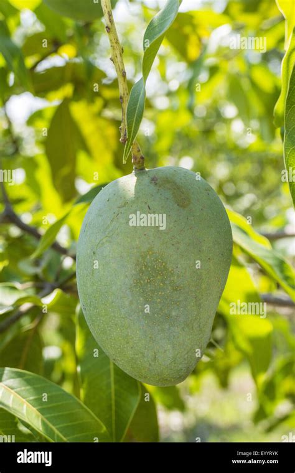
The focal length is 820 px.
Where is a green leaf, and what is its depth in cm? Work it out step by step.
Pixel: (104, 384)
Endpoints: (78, 313), (124, 435)
Size in pixels = √((124 − 78)² + (435 − 313)²) = 130 px
Physical size ≈ 9.6 cm
Distance = focal length × physical size / size in pixels = 820 × 9.6 / 130 = 60.6 cm
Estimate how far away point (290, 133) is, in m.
0.455
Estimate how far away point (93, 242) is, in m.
0.437
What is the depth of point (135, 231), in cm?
42.8
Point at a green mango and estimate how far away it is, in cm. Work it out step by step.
Pixel: (153, 271)
Endpoints: (147, 383), (160, 168)
Size in pixels = √((160 − 147)² + (383 − 168)²) = 215 px
Physical size ≈ 11.3 cm
Distance = focal length × physical size / size in pixels = 820 × 11.3 / 215 = 43.1 cm
